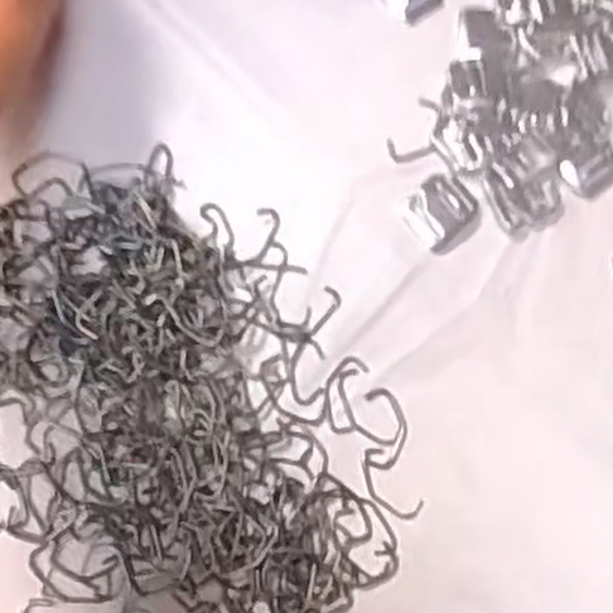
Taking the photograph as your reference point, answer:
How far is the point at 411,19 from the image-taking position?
1.655ft

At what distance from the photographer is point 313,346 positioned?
456 mm

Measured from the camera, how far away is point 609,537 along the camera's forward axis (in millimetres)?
478

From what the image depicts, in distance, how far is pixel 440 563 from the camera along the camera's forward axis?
451mm

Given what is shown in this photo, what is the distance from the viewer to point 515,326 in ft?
1.597

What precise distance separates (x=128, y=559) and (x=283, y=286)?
0.150 meters

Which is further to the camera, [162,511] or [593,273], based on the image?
[593,273]

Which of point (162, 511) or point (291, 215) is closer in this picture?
point (162, 511)

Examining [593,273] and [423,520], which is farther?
[593,273]

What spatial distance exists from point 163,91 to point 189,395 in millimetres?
147

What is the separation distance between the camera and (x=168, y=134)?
0.458m

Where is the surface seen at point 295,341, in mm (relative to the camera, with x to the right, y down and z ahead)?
(-6, 18, 455)

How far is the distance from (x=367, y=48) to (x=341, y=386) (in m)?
0.171

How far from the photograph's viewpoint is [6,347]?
415mm

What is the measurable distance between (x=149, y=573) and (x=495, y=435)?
7.32 inches

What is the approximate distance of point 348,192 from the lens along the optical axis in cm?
47.5

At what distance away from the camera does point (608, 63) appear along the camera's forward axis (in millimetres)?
519

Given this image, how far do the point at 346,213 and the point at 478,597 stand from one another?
0.655 feet

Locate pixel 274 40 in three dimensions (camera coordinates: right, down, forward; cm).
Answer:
(-1.8, -12.8, 48.2)

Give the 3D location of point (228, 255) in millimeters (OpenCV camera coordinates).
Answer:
(-38, -23, 454)

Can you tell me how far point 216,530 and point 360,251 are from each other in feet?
0.505
